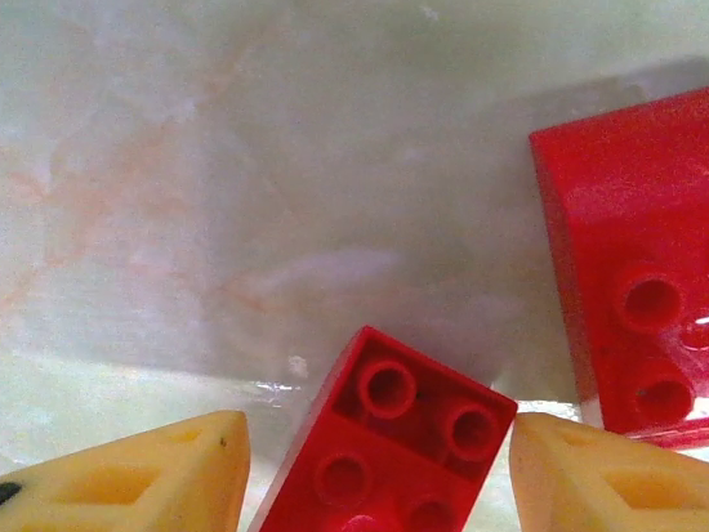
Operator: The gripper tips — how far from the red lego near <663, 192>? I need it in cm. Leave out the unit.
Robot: 6.0
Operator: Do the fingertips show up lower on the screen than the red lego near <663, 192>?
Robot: yes
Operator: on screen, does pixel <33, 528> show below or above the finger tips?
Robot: below
